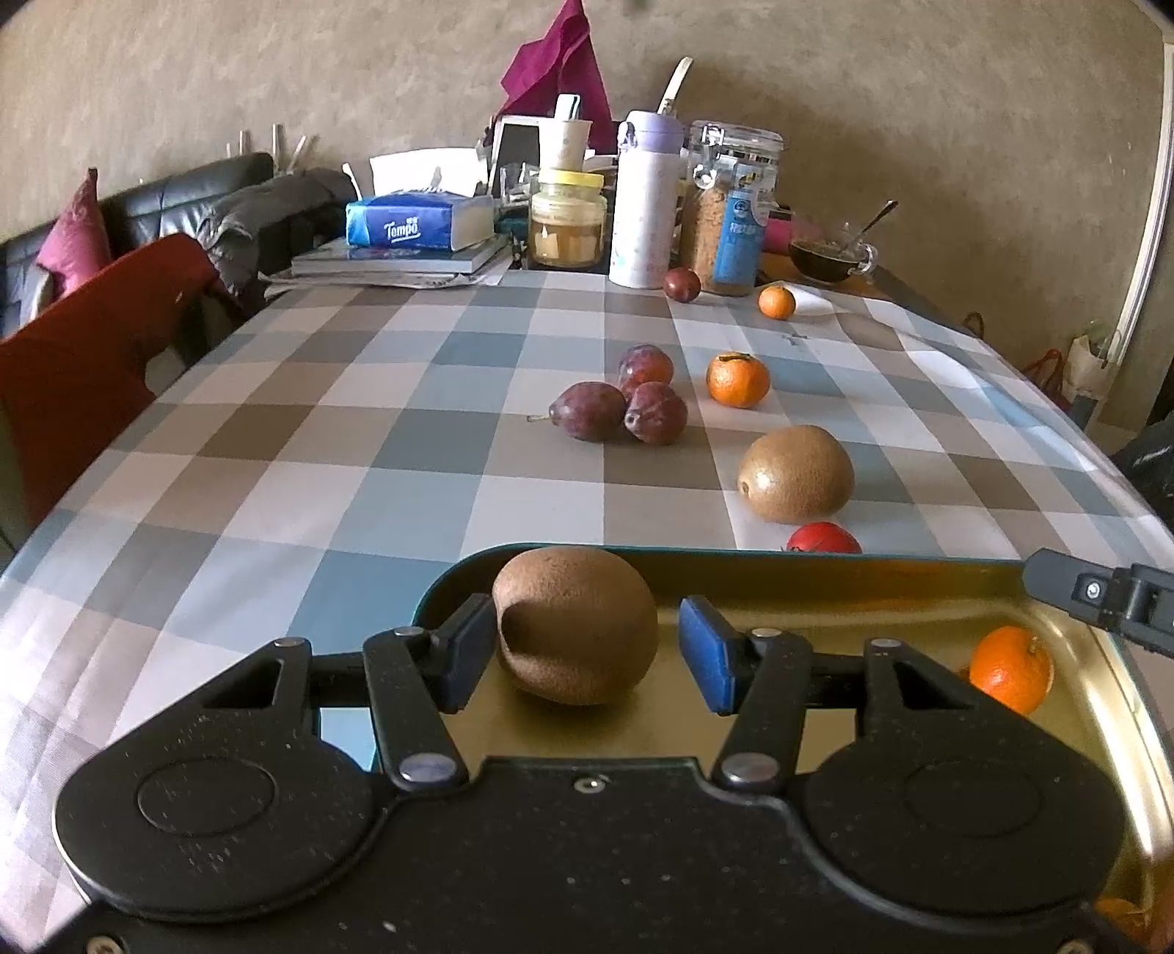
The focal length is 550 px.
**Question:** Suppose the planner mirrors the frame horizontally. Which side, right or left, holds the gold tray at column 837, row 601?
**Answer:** left

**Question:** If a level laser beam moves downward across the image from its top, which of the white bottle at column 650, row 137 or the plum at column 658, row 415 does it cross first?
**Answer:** the white bottle

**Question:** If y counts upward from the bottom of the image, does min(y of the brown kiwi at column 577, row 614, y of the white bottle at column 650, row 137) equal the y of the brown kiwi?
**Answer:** yes

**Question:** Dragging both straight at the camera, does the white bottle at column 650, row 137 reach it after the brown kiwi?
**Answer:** yes

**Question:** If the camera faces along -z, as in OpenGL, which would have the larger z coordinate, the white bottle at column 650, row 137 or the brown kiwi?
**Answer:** the brown kiwi

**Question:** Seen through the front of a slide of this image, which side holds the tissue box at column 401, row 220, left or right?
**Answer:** left

